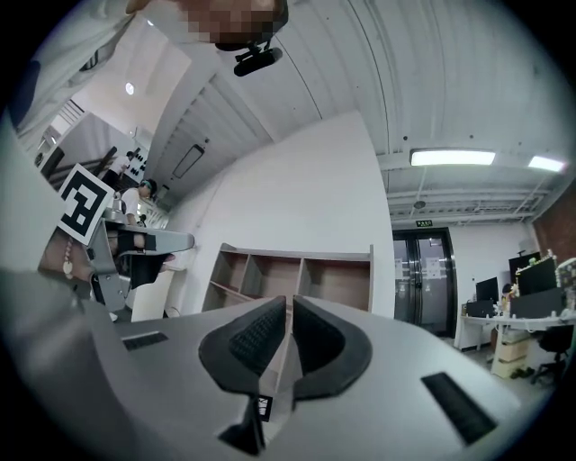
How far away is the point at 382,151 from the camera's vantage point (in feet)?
5.048

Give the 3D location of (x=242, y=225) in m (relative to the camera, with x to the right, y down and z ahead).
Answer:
(-0.389, -0.032, 1.095)

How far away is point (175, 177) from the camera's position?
2.770 meters

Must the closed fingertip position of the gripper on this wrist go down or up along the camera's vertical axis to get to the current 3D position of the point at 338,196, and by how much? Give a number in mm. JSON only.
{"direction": "up", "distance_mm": 243}

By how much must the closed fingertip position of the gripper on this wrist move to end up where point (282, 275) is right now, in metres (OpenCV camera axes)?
(-0.031, 0.196, 0.598)

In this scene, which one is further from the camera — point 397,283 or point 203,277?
point 397,283

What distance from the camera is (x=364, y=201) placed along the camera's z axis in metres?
0.657

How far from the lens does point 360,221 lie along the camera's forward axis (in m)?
0.624

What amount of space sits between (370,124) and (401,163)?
27.15 inches

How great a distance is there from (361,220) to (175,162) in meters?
3.631

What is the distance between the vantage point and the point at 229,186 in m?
1.668

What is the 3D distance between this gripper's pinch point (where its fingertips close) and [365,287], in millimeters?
521

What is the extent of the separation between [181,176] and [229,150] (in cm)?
114.0

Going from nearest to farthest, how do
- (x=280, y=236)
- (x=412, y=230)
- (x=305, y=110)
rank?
(x=280, y=236) < (x=305, y=110) < (x=412, y=230)

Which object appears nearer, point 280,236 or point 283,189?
point 280,236

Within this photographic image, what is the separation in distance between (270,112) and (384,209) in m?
1.723

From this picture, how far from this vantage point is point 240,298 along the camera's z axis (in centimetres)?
76.1

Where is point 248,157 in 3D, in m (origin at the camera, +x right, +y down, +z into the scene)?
(-0.609, -1.089, 1.861)

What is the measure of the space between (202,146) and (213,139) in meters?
0.320

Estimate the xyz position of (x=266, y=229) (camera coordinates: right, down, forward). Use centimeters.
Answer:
(-15.5, -0.2, 92.8)

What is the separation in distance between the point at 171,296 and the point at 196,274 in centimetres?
66.8

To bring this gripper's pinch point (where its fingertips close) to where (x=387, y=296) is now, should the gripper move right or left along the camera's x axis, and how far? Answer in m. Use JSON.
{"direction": "right", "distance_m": 0.385}

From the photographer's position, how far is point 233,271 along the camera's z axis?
2.965ft

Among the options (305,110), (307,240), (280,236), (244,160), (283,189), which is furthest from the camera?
(244,160)

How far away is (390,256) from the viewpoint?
486mm

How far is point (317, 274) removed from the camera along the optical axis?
610 mm

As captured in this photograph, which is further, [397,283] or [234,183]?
[397,283]
